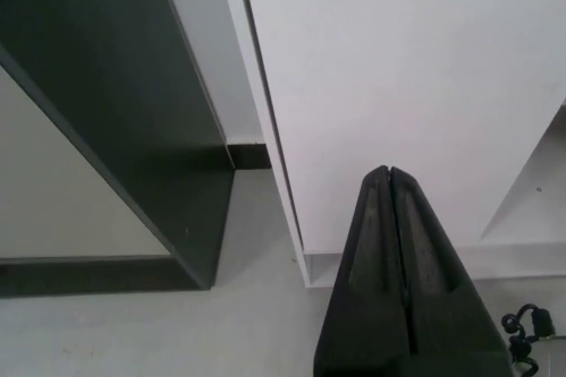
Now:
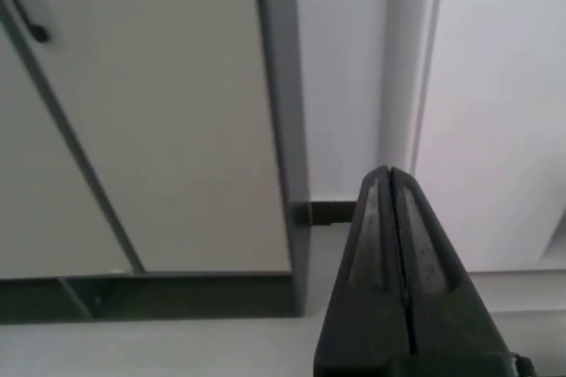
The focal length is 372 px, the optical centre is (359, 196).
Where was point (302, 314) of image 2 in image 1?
[210, 284]
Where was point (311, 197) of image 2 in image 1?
[226, 140]
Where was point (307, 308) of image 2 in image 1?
[219, 275]
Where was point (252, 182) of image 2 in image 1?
[62, 169]
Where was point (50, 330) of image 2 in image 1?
out of view
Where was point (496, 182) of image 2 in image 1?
[405, 163]
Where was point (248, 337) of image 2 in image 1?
[149, 312]
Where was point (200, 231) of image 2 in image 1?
[34, 218]
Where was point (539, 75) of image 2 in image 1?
[444, 17]
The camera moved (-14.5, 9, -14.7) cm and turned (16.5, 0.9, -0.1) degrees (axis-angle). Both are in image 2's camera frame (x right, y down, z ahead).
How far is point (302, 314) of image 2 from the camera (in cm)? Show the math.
In image 1: (210, 284)
Lens distortion: small
Corrected for the turn = (210, 284) rotated by (-16.5, -0.9, 0.1) degrees = (184, 410)
Shift in x = 184 − 302 = -118 px
Pixels from centre = 184 − 359 = -175 px
Depth = (focal length × move right − pixels from centre × move ahead) ÷ shift = (372 × (-14.5) − (-175) × (-14.7)) ÷ (-118) = (-5394 − 2572.5) ÷ (-118) = -7966.5 ÷ (-118) = 67.5 cm
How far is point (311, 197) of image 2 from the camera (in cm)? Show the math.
In image 1: (226, 140)
Lens distortion: small
Corrected for the turn = (226, 140) rotated by (-16.5, -0.9, 0.1) degrees = (220, 248)
Shift in x = 220 − 311 = -91 px
Pixels from centre = 220 − 359 = -139 px
Depth = (focal length × move right − pixels from centre × move ahead) ÷ shift = (372 × (-14.5) − (-139) × (-14.7)) ÷ (-91) = (-5394 − 2043.3) ÷ (-91) = -7437.3 ÷ (-91) = 81.7 cm
